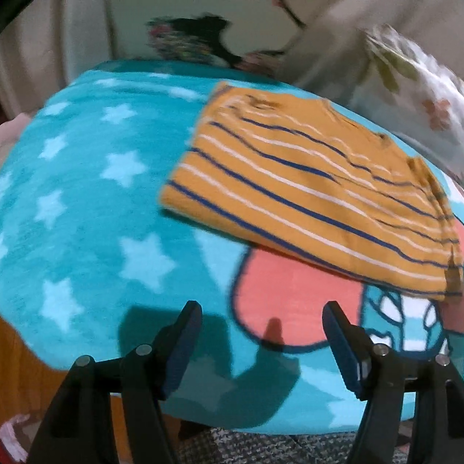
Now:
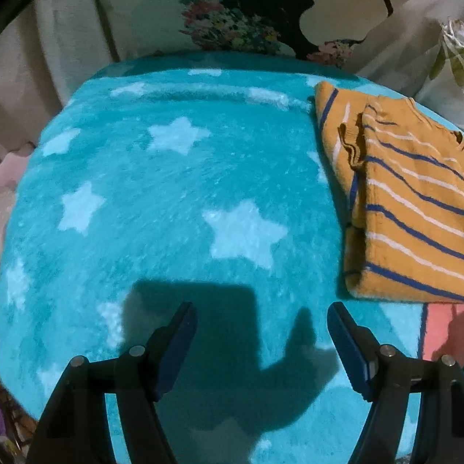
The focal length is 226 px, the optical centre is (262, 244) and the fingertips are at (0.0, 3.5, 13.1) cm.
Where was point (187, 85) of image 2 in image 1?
[139, 83]
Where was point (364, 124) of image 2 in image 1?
[230, 106]
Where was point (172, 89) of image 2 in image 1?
[129, 85]
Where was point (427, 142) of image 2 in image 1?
[308, 124]
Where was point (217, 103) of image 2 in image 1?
[152, 96]
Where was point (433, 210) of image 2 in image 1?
[270, 165]
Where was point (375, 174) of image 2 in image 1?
[208, 132]
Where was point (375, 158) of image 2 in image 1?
[214, 122]
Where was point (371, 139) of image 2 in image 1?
[225, 113]
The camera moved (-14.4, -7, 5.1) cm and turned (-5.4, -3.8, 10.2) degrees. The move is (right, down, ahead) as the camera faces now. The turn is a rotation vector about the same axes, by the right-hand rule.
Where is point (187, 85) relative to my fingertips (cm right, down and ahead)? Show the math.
In image 1: (139, 83)
Lens distortion: too large to triangulate
Estimated depth ~ 18.5 cm
Right of the camera ~ -7.9 cm
Down from the camera ~ -16.8 cm
From the fingertips = (right, down, depth) - fingertips = (-7.9, -16.8, 18.5) - (0.0, 3.5, 13.1) = (-7.9, -20.3, 5.4) cm
Would closing now pinch that exact spot? no
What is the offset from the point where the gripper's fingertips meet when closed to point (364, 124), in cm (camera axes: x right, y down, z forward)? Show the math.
In image 1: (230, 106)
Lens distortion: too large to triangulate
Estimated depth ~ 16.5 cm
Right of the camera ~ 9.1 cm
Down from the camera ~ -10.7 cm
From the fingertips = (right, down, depth) - fingertips = (9.1, -10.7, 16.5) - (0.0, 3.5, 13.1) = (9.1, -14.2, 3.4) cm
Would closing now pinch that exact spot? no
